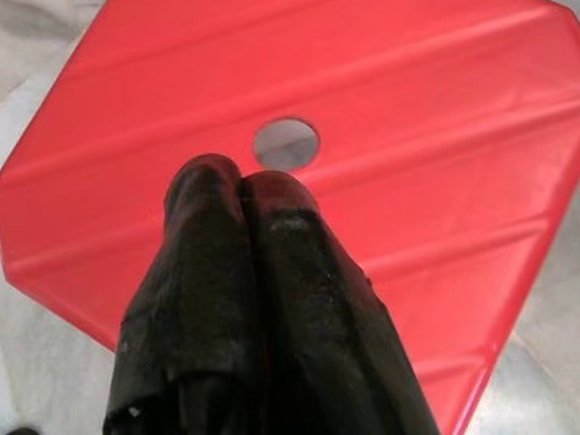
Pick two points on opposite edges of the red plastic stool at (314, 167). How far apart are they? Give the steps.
Real size ≈ 26.6 cm
Endpoints: (71, 57), (539, 269)
Size in pixels = √((539 - 71)² + (269 - 57)²) = 514 px
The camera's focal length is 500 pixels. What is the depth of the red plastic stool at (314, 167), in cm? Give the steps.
Distance = focal length × real size / size in pixels = 500 × 26.6 / 514 = 25.9 cm
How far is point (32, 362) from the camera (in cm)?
70.3
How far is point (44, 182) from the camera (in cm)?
27.2
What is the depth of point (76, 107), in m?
0.279
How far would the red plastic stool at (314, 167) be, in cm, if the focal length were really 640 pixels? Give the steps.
Distance = focal length × real size / size in pixels = 640 × 26.6 / 514 = 33.1 cm
